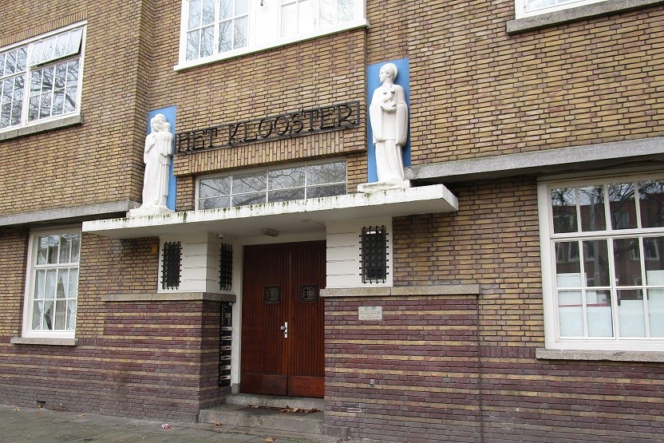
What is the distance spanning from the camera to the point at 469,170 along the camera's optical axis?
25.0ft

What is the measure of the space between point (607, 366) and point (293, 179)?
491 cm

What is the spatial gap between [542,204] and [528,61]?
1.82 meters

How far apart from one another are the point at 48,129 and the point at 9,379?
465 cm

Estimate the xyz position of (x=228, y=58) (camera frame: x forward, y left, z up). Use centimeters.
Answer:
(998, 170, 268)

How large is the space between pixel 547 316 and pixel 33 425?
764 centimetres

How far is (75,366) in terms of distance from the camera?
10.4 m

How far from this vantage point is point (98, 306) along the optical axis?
34.2 feet

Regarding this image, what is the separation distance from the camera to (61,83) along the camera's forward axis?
11.6m

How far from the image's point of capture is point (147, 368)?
9751mm

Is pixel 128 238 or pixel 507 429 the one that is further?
pixel 128 238

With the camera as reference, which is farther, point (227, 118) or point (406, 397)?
point (227, 118)

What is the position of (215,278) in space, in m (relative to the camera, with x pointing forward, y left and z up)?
(9.89, 1.88, -0.92)

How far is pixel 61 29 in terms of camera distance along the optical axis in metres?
11.8

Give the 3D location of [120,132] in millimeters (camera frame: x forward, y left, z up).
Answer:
(10563, 3701, 1547)

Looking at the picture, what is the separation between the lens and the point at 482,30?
318 inches

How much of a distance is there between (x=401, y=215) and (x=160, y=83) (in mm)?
5255

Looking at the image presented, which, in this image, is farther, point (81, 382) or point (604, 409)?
point (81, 382)

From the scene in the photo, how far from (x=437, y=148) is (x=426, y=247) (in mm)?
1295

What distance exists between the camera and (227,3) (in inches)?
407

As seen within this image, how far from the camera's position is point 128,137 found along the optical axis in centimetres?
1046
